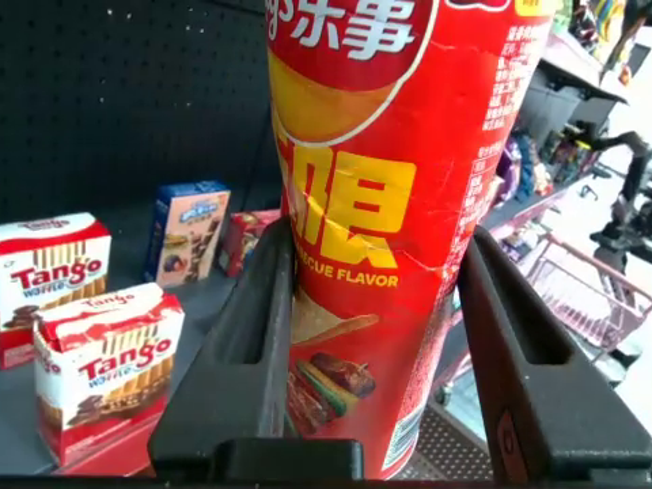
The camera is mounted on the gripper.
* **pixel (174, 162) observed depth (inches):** 25.3
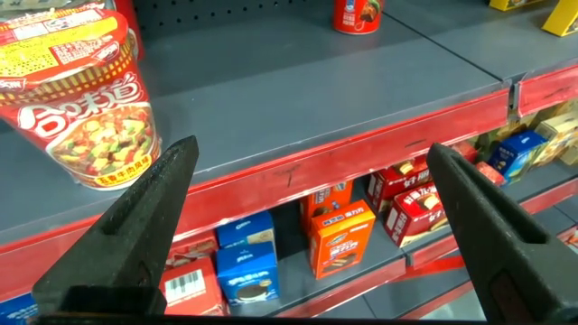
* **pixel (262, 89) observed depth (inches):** 12.8
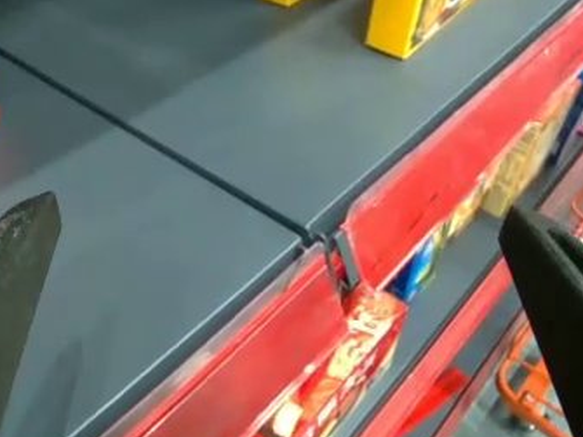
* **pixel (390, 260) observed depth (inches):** 11.4
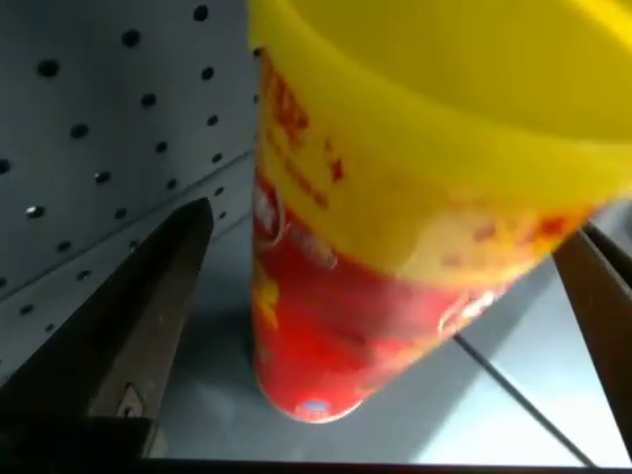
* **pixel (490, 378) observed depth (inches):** 9.0
